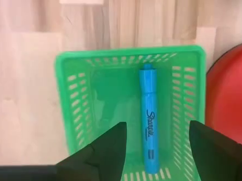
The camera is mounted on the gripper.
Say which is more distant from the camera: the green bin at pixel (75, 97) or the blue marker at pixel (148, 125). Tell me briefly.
Probably the blue marker.
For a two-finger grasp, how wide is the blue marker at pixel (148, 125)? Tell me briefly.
Probably around 0.6 inches.
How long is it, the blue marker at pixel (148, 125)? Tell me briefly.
It comes to about 4.7 inches.
